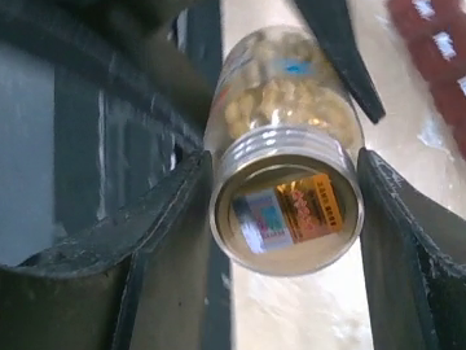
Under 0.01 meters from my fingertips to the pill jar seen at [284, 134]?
no

